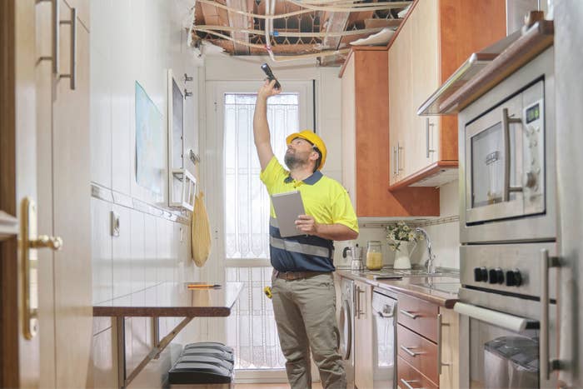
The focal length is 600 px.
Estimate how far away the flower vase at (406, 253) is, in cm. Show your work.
Edges: (406, 241), (400, 269)
True span: about 21.3 cm
Apparent span = sqrt((406 - 400)^2 + (269 - 241)^2) = 29 px
Distance = focal length * true span / apparent span = 600 * 21.3 / 29 = 440.7 cm
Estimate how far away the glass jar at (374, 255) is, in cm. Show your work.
Edges: (374, 240), (374, 270)
True span: about 21.5 cm
Apparent span = 270 - 240 = 30 px
Distance = focal length * true span / apparent span = 600 * 21.5 / 30 = 430.0 cm
